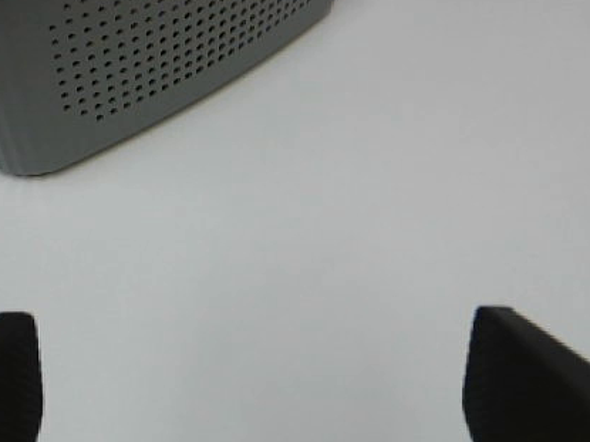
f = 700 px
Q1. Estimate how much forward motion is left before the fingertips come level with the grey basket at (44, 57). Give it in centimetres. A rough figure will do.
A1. Still 30 centimetres.

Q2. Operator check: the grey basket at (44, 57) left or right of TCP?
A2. The answer is left.

